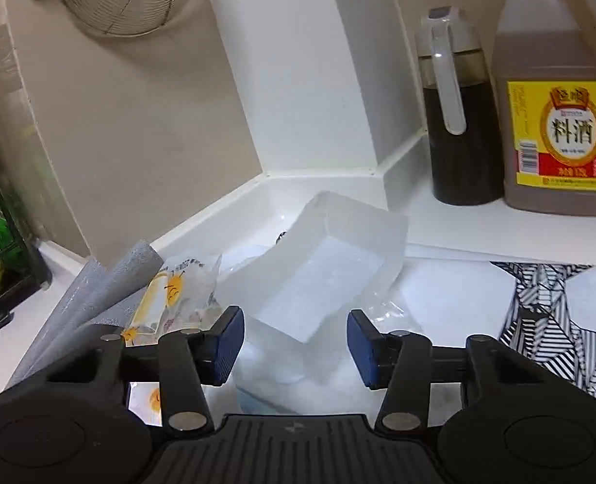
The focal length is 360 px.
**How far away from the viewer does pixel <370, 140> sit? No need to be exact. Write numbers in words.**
thirty-three centimetres

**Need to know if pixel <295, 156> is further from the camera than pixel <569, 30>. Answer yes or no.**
yes

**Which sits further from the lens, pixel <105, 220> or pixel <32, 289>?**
pixel <32, 289>

